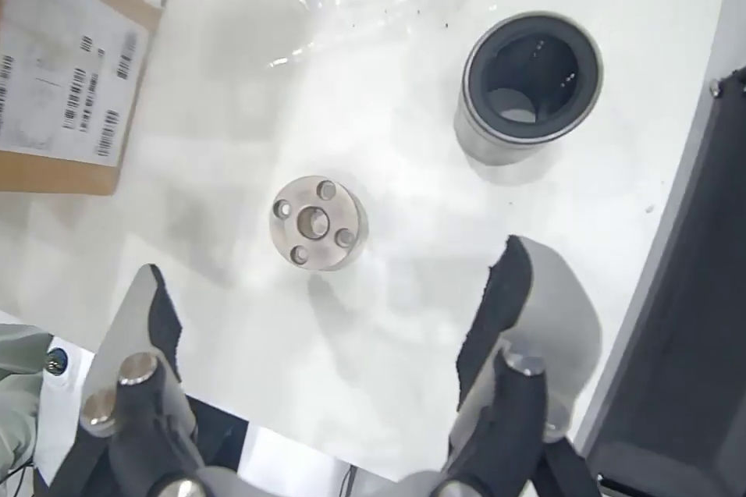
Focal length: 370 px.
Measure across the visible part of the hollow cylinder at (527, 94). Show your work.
Physical span ≈ 5.1 cm
Opposite edges: (489, 29), (554, 140)
Span in pixels = √((554 − 489)² + (140 − 29)²) = 129 px
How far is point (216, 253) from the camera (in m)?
0.27
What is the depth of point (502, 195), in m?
0.21
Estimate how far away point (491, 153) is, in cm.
18.8
